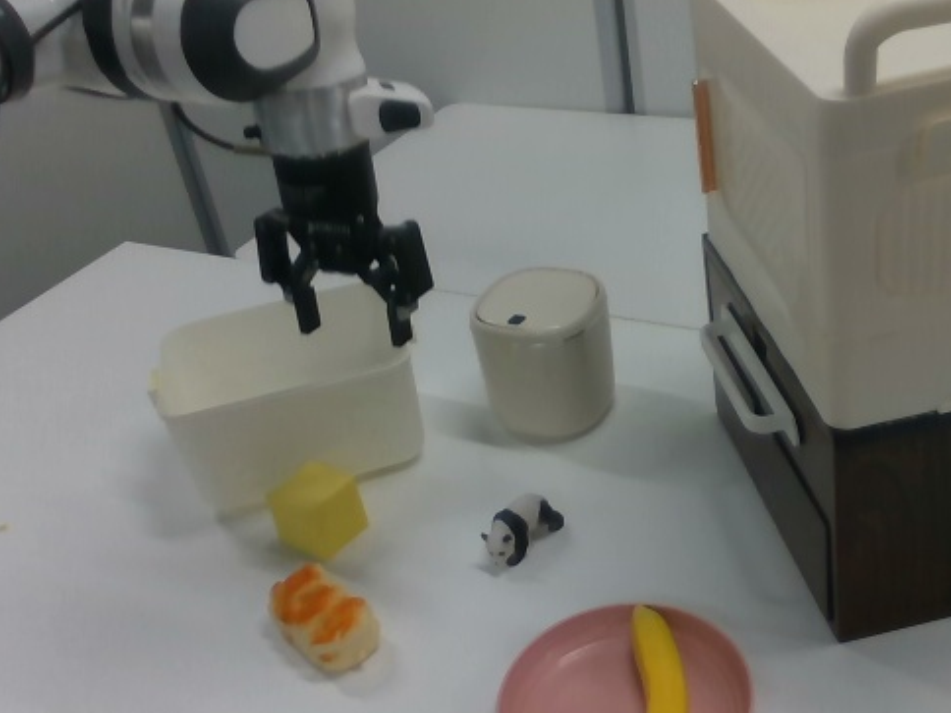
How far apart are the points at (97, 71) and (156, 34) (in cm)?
7.4
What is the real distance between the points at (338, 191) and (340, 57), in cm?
9.9
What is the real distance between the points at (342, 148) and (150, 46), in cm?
16.8
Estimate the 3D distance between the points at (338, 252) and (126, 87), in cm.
19.9
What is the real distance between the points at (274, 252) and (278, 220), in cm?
2.7
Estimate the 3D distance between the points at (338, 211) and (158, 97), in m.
0.155
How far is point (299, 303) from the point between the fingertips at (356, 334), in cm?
5.4
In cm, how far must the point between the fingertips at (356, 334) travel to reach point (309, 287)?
5.7
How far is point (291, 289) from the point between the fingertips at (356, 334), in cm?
6.5
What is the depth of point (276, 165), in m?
0.910
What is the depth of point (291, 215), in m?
0.921
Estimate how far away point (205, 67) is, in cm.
76.8
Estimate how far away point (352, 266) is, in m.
0.945
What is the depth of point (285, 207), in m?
0.923
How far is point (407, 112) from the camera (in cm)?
90.6
